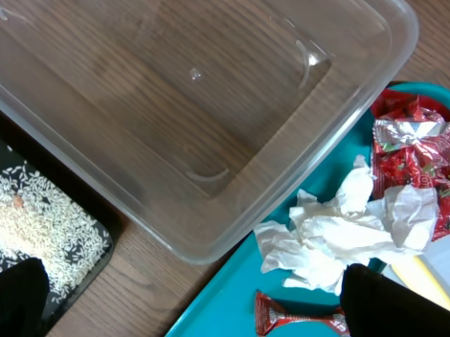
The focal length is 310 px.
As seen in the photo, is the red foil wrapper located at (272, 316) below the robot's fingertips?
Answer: Yes.
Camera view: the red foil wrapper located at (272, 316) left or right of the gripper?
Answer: Right.
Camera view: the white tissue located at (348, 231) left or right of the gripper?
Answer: Right.
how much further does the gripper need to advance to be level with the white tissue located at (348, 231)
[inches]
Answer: Approx. 4.4 in.
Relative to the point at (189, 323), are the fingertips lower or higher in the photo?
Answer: Higher.
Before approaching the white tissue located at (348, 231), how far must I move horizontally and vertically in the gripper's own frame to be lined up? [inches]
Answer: Right: 4.4 in, down: 2.8 in.
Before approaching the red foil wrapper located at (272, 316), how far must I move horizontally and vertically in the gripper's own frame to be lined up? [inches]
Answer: Right: 2.7 in, down: 6.4 in.
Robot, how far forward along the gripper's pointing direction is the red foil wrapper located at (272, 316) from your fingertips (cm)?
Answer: Approx. 11.2 cm.
